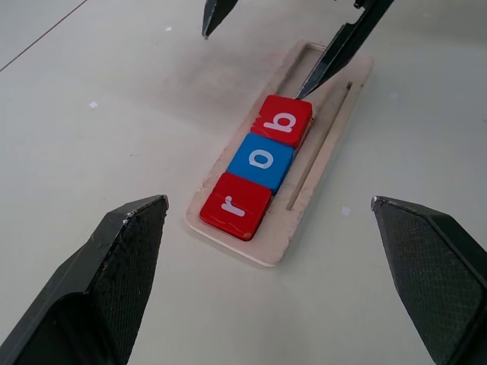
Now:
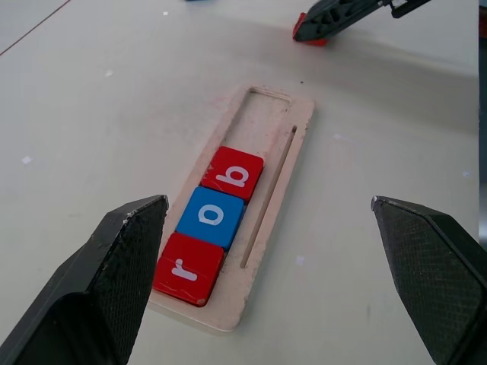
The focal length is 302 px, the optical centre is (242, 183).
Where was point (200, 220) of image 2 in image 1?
[250, 163]
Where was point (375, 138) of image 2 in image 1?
[436, 98]
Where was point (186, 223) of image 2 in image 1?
[237, 164]
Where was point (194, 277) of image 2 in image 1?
[242, 214]
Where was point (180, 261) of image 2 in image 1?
[230, 198]
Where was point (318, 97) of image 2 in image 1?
[377, 55]
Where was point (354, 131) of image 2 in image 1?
[413, 90]
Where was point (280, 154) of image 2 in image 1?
[333, 108]
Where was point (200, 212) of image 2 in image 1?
[251, 156]
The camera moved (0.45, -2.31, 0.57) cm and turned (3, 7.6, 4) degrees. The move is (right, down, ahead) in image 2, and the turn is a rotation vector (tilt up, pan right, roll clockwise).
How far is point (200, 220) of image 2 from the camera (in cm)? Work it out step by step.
In image 1: (250, 163)
Lens distortion: small
Corrected for the turn = (250, 163) rotated by (-3, -7.6, -4) degrees = (209, 180)
Parallax in y = 180 - 220 = -40 px
Pixels from centre = 180 - 183 = -3 px
Depth = (focal length * move down - pixels from centre * move ahead) / parallax = (302 * (-2.31) - (-3) * 0.57) / (-40) = (-697.62 - (-1.71)) / (-40) = -695.91 / (-40) = 17.4 cm
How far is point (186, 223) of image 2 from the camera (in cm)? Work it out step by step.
In image 1: (237, 164)
Lens distortion: small
Corrected for the turn = (237, 164) rotated by (-3, -7.6, -4) degrees = (196, 182)
Parallax in y = 182 - 223 = -41 px
Pixels from centre = 182 - 183 = -1 px
Depth = (focal length * move down - pixels from centre * move ahead) / parallax = (302 * (-2.31) - (-1) * 0.57) / (-41) = (-697.62 - (-0.57)) / (-41) = -697.05 / (-41) = 17.0 cm
